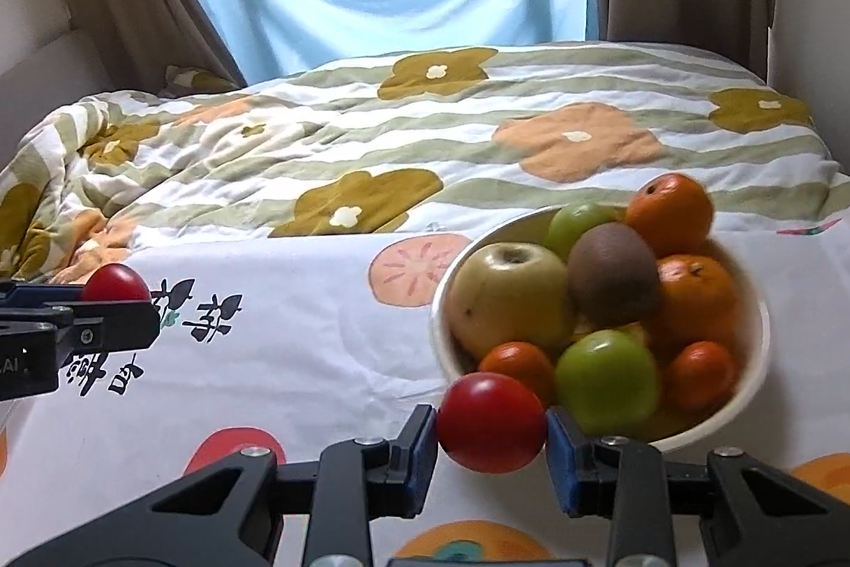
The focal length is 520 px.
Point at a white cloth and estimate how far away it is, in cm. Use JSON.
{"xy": [313, 369], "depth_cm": 32.4}
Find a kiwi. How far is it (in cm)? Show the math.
Location: (612, 278)
Edge pixels: (568, 285), (657, 265)
Size in the image = √((657 − 568)² + (285 − 265)²) = 91 px
True size ≈ 4.8 cm
Distance from the camera = focal length × true size / size in the image = 520 × 4.8 / 91 = 27.4 cm
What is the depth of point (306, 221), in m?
0.80
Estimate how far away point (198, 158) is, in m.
1.02
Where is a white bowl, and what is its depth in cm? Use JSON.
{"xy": [748, 386], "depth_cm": 23.9}
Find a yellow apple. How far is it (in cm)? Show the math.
Location: (508, 299)
Edge pixels: (444, 305), (569, 295)
Size in the image = √((569 − 444)² + (305 − 295)²) = 125 px
True size ≈ 6.9 cm
Distance from the camera = focal length × true size / size in the image = 520 × 6.9 / 125 = 28.7 cm
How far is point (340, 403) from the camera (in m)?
0.30
